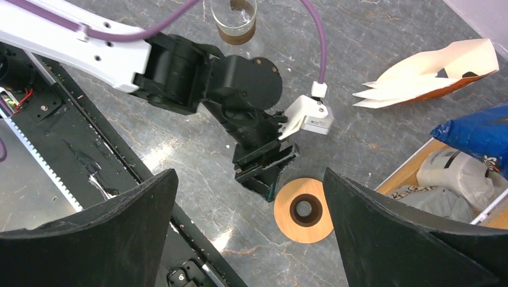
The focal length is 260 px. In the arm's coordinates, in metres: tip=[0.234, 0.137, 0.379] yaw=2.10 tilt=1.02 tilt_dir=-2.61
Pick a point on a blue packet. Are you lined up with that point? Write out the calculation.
Blue packet: at (473, 128)
Going straight down, the gripper lands at: (252, 177)
Error right in the image ≈ 0.267 m
Error up in the image ≈ 0.056 m
Image right, in the arm's axes = (cos(yaw), sin(yaw)) = (cos(2.10), sin(2.10)) = (-0.505, 0.863)
Image up, in the arm's axes = (-sin(yaw), cos(yaw)) = (-0.863, -0.505)
Move = error right × image right + error up × image up = 0.267 × (-0.505, 0.863) + 0.056 × (-0.863, -0.505) = (-0.183, 0.202) m
Target = tip + move = (0.234, 0.137) + (-0.183, 0.202) = (0.051, 0.339) m
Length of the move = √((-0.183)² + 0.202²) = 0.273 m
Lined up (within 0.02 m)? 0.273 ≥ 0.02, so no
